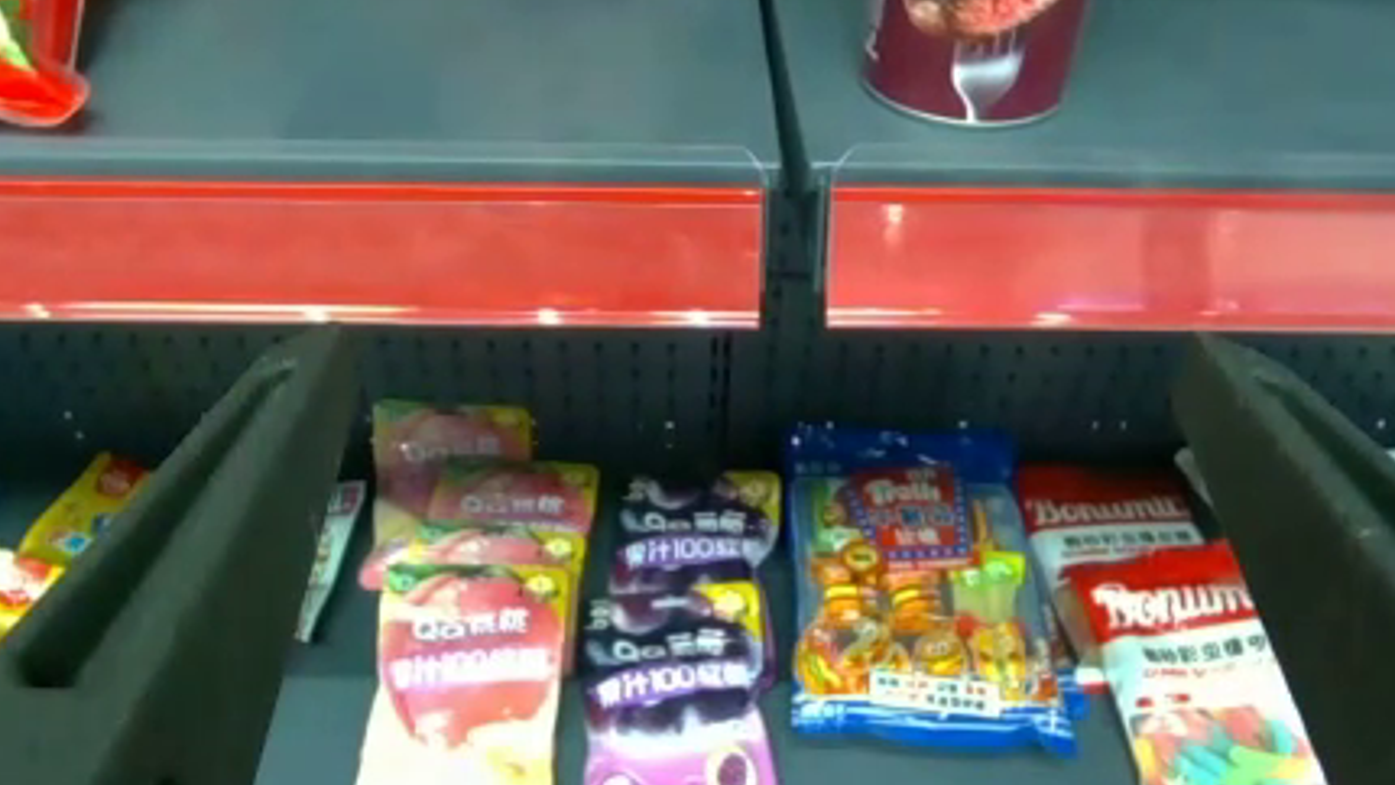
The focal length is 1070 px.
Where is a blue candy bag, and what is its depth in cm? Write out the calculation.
Position in the image: (929, 669)
Edges: (799, 590), (1036, 590)
Span in pixels = 1036 - 799 = 237 px
Physical span ~ 15.2 cm
Depth = focal length * physical span / span in pixels = 1070 * 15.2 / 237 = 68.6 cm
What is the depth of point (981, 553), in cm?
69.8
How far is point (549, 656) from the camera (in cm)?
63.1
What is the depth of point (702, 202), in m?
0.305
